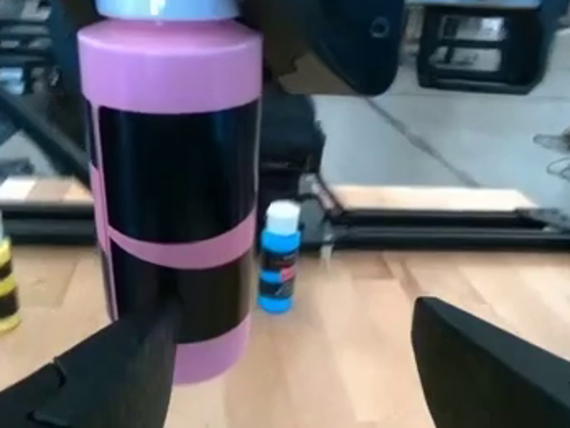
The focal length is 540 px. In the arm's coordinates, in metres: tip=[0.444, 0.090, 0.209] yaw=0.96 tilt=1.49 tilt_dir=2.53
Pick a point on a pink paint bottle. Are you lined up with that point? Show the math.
Pink paint bottle: pixel (173, 183)
Going straight down, the gripper lands: below the image
Gap right in the image ≈ -0.025 m
Gap up in the image ≈ -0.004 m
Image right, in the arm's axes = (cos(yaw), sin(yaw)) = (cos(0.96), sin(0.96)) = (0.574, 0.819)
Image up, in the arm's axes = (-sin(yaw), cos(yaw)) = (-0.819, 0.574)
Move = gap right × image right + gap up × image up = -0.025 × (0.574, 0.819) + (-0.004) × (-0.819, 0.574) = (-0.011, -0.023) m
New position = tip + move = (0.444, 0.090) + (-0.011, -0.023) = (0.433, 0.067) m
Length of the move = √((-0.011)² + (-0.023)²) = 0.025 m
Lined up (within 0.02 m)? 0.025 ≥ 0.02, so no
